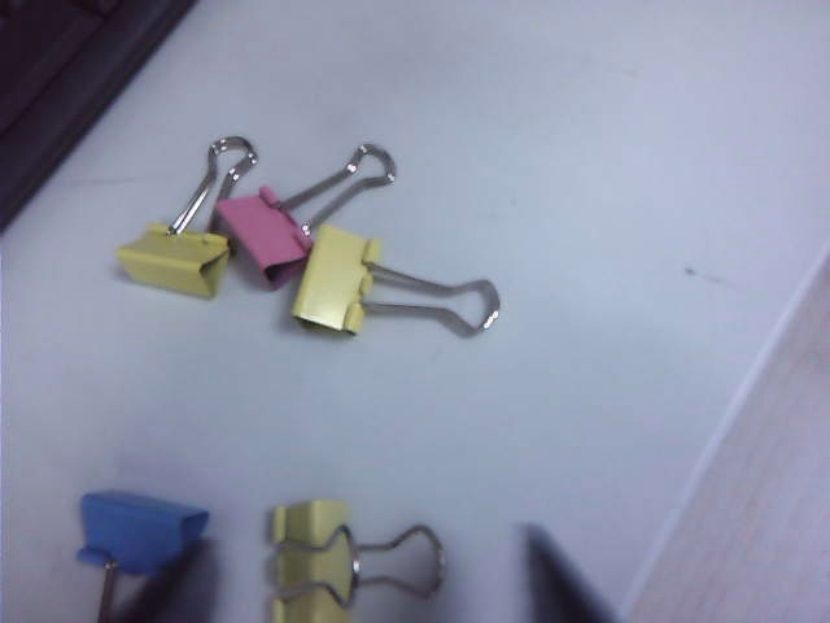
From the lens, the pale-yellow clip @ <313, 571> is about 12 centimeters away.
